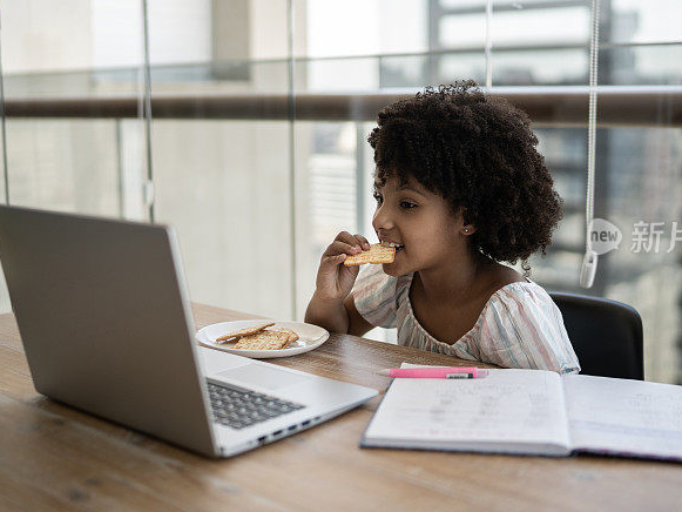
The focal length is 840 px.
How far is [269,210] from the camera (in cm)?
339

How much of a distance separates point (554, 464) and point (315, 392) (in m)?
0.35

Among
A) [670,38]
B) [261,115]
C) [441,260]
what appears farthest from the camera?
[261,115]

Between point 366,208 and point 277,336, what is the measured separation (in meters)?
1.64

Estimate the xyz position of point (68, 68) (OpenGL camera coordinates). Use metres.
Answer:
(-1.16, 0.80, -3.59)

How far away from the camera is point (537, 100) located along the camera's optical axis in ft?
7.30

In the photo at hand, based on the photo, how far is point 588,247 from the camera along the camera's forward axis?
2321 mm

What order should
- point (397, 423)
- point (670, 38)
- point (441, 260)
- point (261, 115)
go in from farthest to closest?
point (261, 115), point (670, 38), point (441, 260), point (397, 423)

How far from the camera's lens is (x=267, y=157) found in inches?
128

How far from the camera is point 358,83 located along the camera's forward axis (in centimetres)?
283

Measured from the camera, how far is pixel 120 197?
3.62 m

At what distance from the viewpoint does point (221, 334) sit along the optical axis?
4.85 feet

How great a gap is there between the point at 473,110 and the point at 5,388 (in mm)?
931

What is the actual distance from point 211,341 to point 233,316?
24 centimetres

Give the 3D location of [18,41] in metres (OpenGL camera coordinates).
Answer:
(-1.35, 0.90, -3.55)

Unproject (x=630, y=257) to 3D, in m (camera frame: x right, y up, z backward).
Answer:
(0.80, -0.01, -2.26)

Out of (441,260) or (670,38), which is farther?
(670,38)

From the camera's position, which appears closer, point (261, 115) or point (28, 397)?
point (28, 397)

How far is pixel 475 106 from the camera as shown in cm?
158

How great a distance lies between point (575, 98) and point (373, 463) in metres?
1.54

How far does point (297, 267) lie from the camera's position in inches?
130

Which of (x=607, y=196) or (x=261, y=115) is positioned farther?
(x=261, y=115)

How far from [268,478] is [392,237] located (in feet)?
2.40
